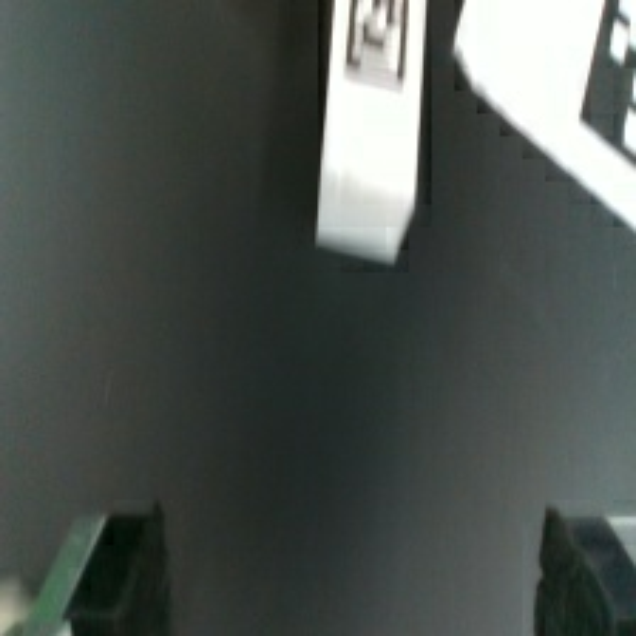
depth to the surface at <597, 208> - 0.18 metres
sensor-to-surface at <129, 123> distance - 0.17 metres
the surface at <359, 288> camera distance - 0.17 metres
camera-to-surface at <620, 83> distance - 0.18 metres
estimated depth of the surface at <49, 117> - 0.17 metres
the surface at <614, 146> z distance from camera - 0.18 metres
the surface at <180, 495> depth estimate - 0.16 metres
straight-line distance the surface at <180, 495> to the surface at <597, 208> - 0.17 metres
